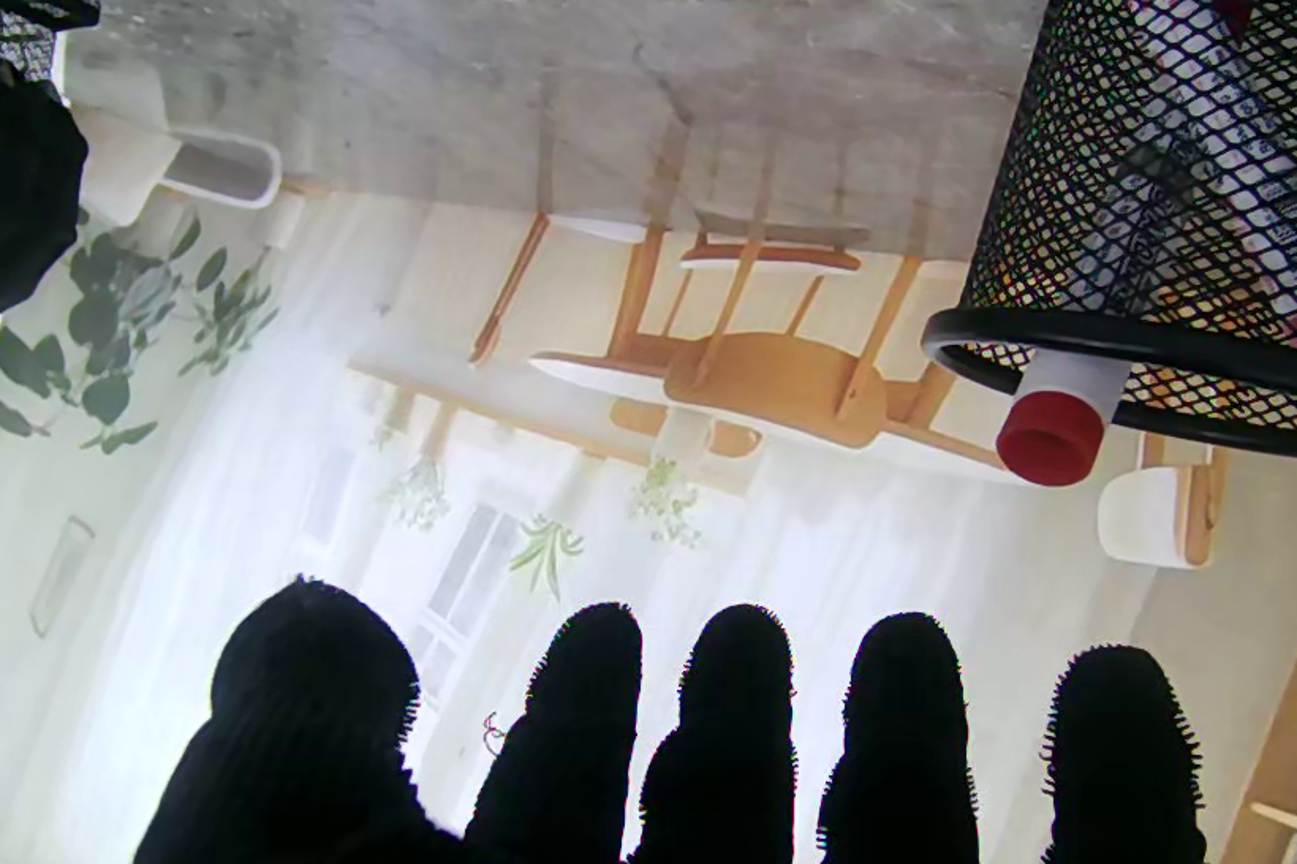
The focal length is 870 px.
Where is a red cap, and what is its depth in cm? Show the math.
Position in the image: (1049, 440)
Edges: (1007, 416), (1095, 460)
Size in the image = √((1095 − 1007)² + (460 − 416)²) = 98 px
Actual size ≈ 1.4 cm
Depth = focal length × actual size / size in the image = 870 × 1.4 / 98 = 12.4 cm
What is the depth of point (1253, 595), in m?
0.377
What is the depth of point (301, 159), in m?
0.770
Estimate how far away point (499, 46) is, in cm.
35.7
